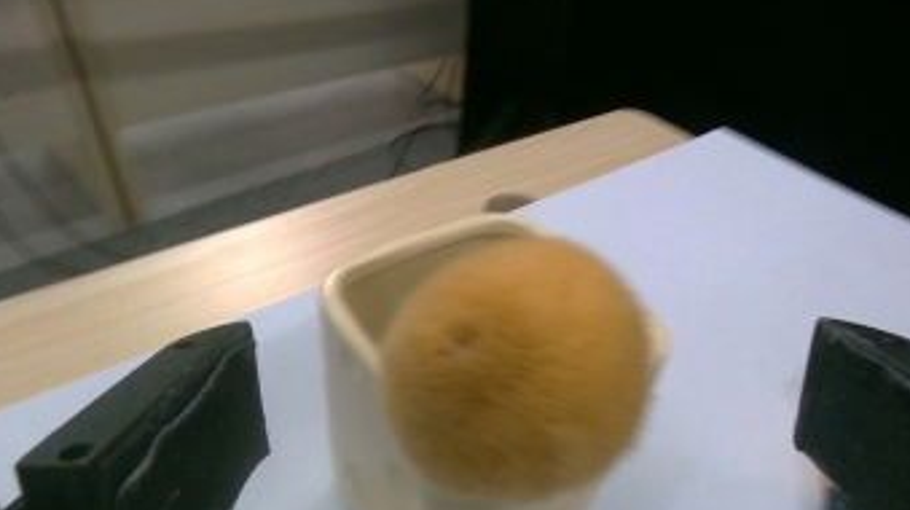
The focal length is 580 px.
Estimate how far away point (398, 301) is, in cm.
19.2
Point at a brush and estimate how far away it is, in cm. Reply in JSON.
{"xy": [514, 350], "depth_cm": 7.5}
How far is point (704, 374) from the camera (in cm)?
31.0
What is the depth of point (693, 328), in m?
0.337
